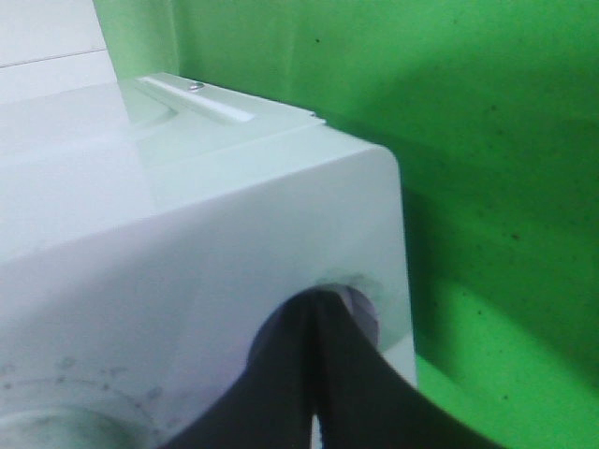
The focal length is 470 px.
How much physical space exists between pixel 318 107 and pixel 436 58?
0.06 m

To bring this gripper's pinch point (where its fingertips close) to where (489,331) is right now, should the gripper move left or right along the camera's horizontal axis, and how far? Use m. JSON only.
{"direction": "right", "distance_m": 0.046}

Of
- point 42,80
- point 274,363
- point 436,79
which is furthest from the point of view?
point 42,80

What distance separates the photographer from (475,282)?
11.4 cm

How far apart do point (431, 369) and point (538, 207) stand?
0.228ft

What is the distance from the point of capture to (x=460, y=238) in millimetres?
114

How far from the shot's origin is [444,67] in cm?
10.6

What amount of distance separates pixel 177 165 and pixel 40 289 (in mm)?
44

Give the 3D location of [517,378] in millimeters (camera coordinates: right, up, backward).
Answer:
(51, -40, -111)

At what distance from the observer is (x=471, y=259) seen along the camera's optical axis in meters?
0.11

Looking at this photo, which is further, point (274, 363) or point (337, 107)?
point (337, 107)

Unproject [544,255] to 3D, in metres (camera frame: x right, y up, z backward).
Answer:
(0.049, -0.010, -0.095)

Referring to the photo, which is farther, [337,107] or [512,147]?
[337,107]

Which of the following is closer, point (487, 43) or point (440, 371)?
point (487, 43)

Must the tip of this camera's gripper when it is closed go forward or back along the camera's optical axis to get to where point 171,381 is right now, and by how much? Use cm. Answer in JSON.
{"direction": "back", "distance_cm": 2.5}

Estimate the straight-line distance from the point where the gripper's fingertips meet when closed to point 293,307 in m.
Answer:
0.02

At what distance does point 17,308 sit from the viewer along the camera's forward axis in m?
0.08

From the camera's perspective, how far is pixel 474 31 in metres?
0.10

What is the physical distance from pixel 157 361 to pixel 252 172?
4.4 centimetres

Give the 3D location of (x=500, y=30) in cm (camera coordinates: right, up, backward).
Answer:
(3.9, 3.4, -9.1)

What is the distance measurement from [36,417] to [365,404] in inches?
2.32

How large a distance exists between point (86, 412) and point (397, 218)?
79 mm

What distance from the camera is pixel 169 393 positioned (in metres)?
0.10

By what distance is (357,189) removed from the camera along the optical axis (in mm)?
110

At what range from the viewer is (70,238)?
0.08 m

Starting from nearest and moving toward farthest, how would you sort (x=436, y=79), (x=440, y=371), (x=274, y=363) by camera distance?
1. (x=274, y=363)
2. (x=436, y=79)
3. (x=440, y=371)

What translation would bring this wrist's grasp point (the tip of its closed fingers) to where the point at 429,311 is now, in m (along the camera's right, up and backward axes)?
(0.037, 0.001, -0.014)
